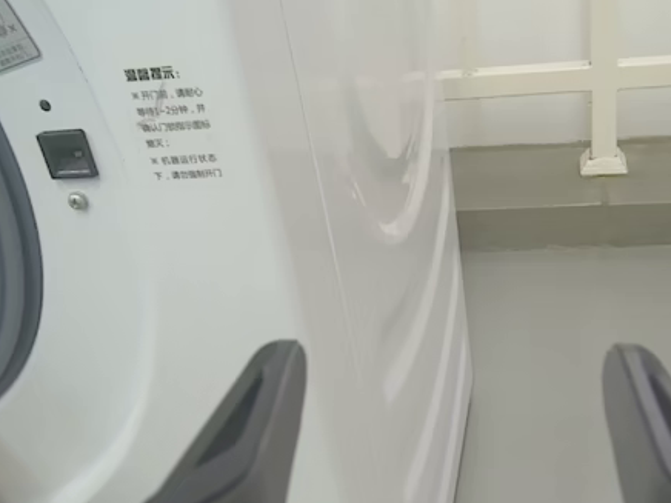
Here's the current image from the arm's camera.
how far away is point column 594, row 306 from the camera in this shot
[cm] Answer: about 98.7 cm
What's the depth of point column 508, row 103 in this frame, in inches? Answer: about 51.3 in
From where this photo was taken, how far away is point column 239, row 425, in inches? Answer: about 3.6 in
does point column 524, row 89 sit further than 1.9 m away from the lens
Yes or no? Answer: no
